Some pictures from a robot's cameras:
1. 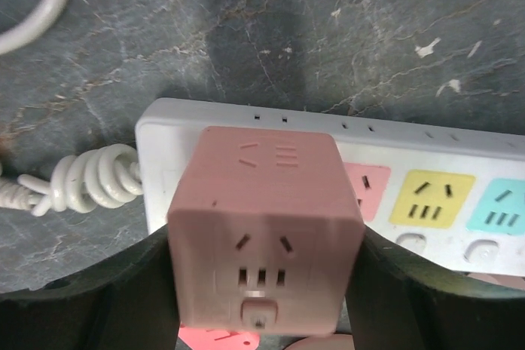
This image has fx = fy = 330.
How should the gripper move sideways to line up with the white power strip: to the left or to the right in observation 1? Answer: Right.
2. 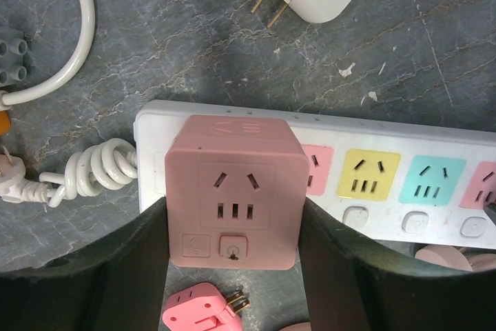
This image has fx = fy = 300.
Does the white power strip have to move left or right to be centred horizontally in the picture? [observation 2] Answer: Left.
